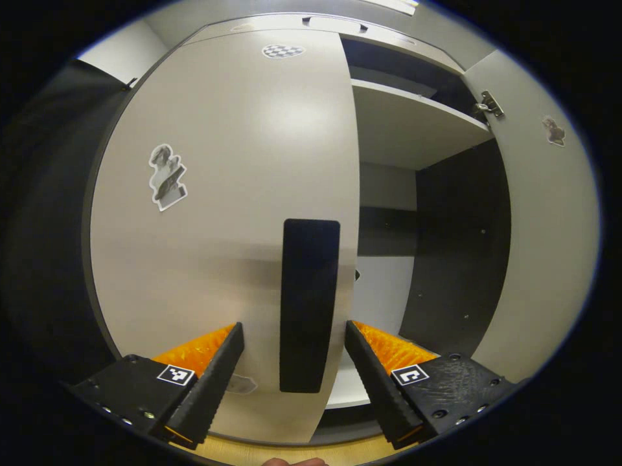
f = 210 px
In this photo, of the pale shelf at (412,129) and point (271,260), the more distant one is the pale shelf at (412,129).
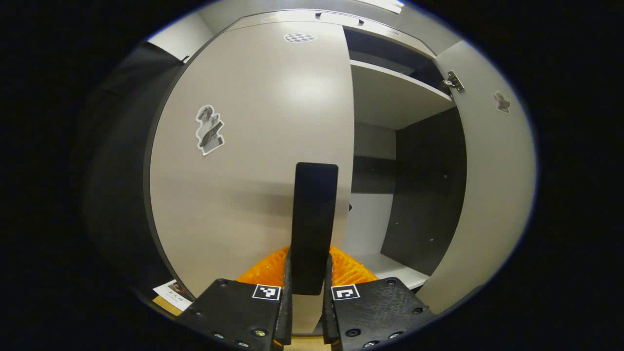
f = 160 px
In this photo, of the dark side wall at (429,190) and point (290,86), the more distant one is the dark side wall at (429,190).
